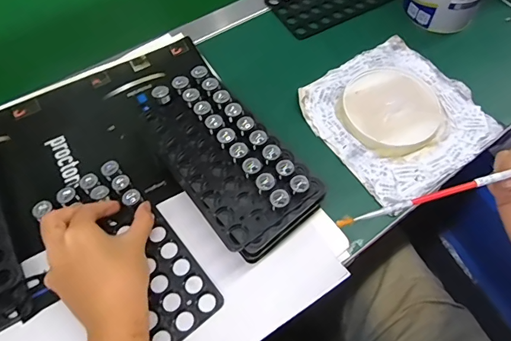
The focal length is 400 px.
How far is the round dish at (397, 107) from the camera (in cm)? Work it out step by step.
Opposite edges: (337, 113), (444, 113)
Actual size ~ 13.3 cm
Size in the image = 444 - 337 = 107 px
Distance = focal length * actual size / size in the image = 400 * 13.3 / 107 = 49.7 cm
